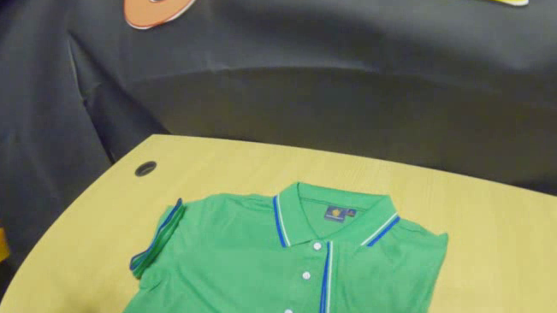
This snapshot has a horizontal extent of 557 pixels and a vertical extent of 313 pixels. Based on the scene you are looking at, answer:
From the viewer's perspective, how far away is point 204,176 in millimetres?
511

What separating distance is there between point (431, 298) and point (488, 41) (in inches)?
15.19

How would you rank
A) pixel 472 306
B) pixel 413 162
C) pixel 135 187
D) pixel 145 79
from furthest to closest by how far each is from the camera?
pixel 145 79 → pixel 135 187 → pixel 413 162 → pixel 472 306

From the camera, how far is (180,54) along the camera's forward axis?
51.2 cm

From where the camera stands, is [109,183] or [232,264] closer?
[232,264]

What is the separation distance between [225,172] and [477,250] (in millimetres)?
440

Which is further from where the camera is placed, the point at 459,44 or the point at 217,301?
the point at 459,44

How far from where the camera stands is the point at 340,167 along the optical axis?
47.4 centimetres

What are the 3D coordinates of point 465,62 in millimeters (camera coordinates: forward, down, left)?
(301, -169, -245)

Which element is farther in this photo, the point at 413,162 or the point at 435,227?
the point at 413,162

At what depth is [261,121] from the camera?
1.802ft

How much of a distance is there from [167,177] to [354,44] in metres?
0.441

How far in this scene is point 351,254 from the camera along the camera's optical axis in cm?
29.6

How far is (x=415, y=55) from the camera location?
335 mm

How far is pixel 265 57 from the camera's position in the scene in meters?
0.452

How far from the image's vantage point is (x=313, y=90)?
45.1 cm

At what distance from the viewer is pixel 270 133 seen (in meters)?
0.560

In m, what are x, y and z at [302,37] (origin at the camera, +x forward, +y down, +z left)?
(0.403, -0.220, -0.028)

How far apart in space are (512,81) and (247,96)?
1.475 feet

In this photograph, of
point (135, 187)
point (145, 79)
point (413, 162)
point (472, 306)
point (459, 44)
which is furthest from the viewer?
point (145, 79)

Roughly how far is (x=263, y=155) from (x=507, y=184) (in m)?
0.473

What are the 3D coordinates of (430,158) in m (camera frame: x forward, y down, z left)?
(0.423, -0.006, -0.260)

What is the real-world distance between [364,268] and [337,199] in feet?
0.449
